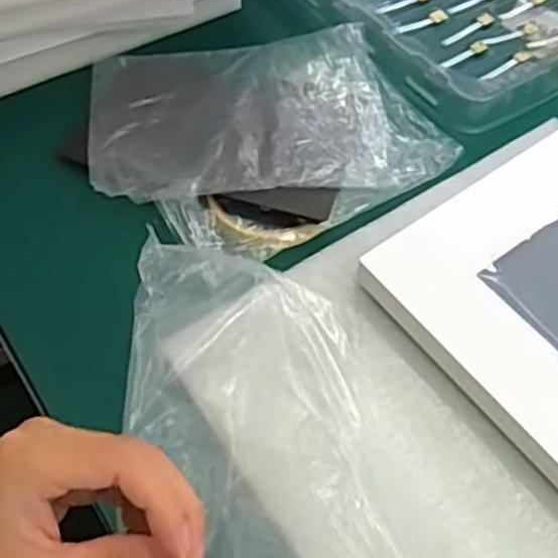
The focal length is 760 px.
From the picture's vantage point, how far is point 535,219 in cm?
46.8

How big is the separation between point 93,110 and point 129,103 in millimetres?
26

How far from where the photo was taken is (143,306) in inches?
14.38

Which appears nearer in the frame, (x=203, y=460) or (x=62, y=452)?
(x=62, y=452)

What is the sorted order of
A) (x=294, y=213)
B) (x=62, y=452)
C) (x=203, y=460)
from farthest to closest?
1. (x=294, y=213)
2. (x=203, y=460)
3. (x=62, y=452)

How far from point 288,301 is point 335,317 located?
0.03 metres

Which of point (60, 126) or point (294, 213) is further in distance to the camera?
point (60, 126)

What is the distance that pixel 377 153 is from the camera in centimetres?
51.3

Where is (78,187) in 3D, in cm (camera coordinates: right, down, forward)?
(-13.9, -6.4, 53.2)

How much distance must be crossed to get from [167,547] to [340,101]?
0.35 m

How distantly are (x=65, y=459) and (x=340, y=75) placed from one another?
368 millimetres

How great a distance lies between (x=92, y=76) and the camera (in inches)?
22.50

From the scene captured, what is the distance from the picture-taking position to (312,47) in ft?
1.86

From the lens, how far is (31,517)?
284 mm

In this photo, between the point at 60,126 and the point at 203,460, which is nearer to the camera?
the point at 203,460

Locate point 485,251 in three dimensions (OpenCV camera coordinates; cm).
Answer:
(12.5, -1.7, 45.6)

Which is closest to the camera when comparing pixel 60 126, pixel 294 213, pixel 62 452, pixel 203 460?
pixel 62 452

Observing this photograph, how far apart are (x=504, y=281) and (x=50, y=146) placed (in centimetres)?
31.7

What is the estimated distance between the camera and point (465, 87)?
0.55 meters

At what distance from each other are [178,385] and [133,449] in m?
0.10

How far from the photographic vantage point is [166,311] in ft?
1.25

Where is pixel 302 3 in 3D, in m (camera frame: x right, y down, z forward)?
(0.020, -0.227, 0.616)

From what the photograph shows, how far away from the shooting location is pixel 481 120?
1.778 feet
